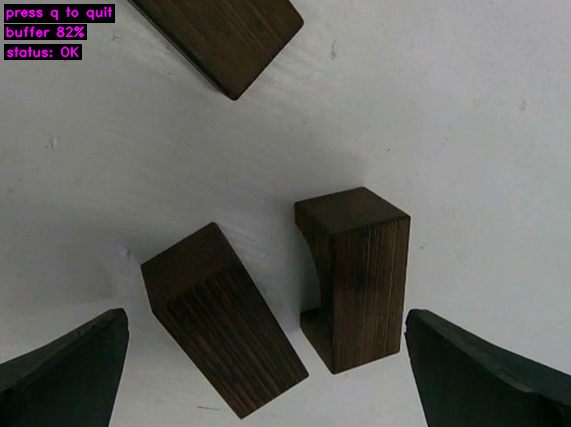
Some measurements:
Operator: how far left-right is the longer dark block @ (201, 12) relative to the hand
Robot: Left by 1.7 centimeters
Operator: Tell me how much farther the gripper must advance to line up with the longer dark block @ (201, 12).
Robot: 3.8 centimeters
